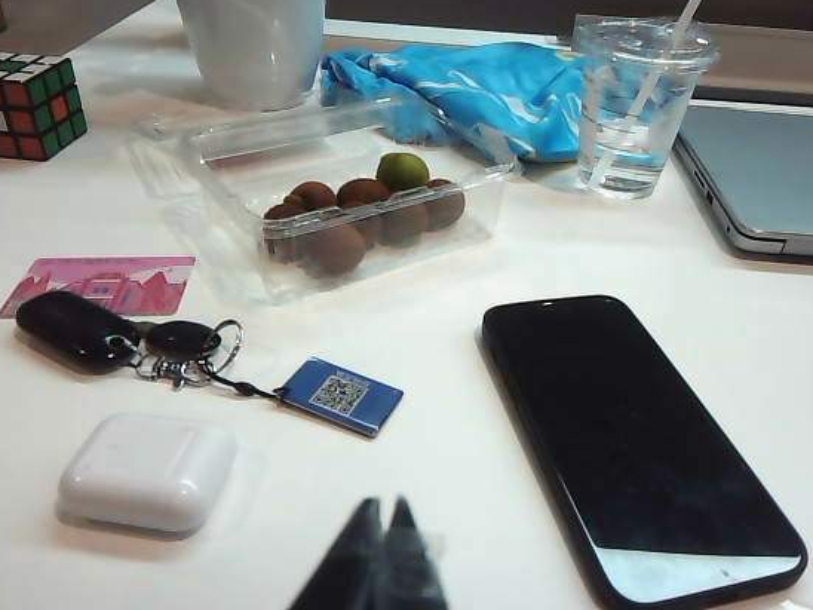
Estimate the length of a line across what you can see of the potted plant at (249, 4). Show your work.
Real span: about 11.5 cm
Edges: (177, 4), (325, 4)
Span in the image = 325 - 177 = 148 px
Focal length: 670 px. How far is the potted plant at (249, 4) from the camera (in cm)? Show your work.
Distance = focal length * real span / span in the image = 670 * 11.5 / 148 = 52.1 cm
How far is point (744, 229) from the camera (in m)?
0.422
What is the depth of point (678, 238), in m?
0.448
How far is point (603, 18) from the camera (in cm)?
74.0
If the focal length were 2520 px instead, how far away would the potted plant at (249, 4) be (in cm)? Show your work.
Distance = focal length * real span / span in the image = 2520 * 11.5 / 148 = 195.8 cm
